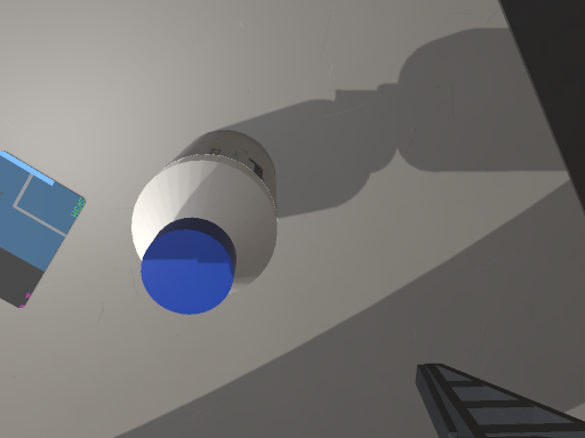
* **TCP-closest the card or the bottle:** The bottle
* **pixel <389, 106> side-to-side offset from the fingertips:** 82 mm to the right
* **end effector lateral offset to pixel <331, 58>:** 49 mm to the right
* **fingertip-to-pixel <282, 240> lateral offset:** 21 mm to the right
